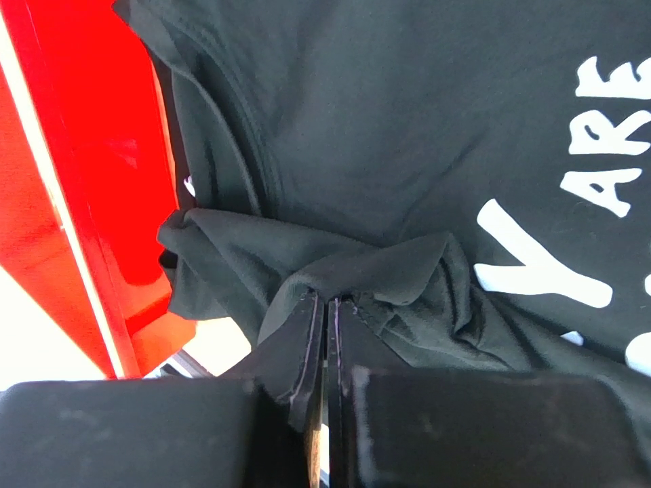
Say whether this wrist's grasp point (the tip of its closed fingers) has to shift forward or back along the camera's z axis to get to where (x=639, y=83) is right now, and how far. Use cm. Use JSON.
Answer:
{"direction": "back", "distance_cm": 3.2}

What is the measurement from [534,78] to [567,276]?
0.07 m

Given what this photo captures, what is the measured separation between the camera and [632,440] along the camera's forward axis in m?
0.03

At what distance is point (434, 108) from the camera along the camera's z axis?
0.518 feet

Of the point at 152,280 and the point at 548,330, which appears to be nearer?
the point at 548,330

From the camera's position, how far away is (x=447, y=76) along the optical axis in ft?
0.49

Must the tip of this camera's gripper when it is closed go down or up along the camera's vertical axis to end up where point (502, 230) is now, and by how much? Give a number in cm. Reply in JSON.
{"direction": "up", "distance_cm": 2.2}

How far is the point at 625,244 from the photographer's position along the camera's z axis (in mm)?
137

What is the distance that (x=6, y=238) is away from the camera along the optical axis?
0.44m

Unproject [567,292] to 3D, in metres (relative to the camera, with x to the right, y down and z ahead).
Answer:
(0.087, 0.017, 0.156)

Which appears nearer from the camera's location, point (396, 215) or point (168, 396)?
point (168, 396)

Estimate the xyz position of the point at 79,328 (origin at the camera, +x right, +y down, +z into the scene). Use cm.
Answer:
(-22.2, 7.6, 39.1)

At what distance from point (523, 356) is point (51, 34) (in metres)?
0.25

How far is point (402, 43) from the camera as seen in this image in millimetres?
155

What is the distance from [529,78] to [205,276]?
191 millimetres

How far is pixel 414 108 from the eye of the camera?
0.16m

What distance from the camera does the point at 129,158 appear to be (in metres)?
0.26

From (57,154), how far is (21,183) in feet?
0.88

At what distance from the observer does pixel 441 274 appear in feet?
0.58

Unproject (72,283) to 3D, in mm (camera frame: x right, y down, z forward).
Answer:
(-251, 39, 432)

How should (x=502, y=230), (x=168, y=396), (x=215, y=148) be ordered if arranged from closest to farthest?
(x=168, y=396) → (x=502, y=230) → (x=215, y=148)

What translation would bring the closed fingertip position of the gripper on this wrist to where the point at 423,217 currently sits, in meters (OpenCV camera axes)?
(0.042, -0.027, 0.033)

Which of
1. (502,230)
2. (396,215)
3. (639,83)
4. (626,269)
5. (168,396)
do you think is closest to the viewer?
(168,396)

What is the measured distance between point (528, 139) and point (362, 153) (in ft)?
0.23

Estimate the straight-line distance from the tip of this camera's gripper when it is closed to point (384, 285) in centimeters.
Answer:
2.9

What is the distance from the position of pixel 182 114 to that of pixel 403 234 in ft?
0.46

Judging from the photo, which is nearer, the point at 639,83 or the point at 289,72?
the point at 639,83
